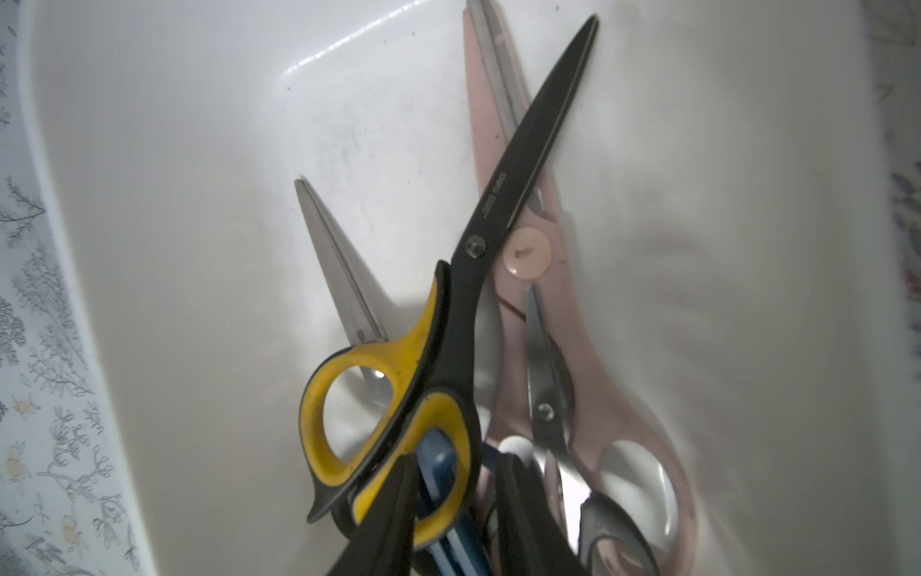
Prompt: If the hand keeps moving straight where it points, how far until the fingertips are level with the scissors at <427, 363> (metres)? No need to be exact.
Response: 0.02m more.

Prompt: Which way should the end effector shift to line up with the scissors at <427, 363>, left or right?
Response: Going by the photo, left.

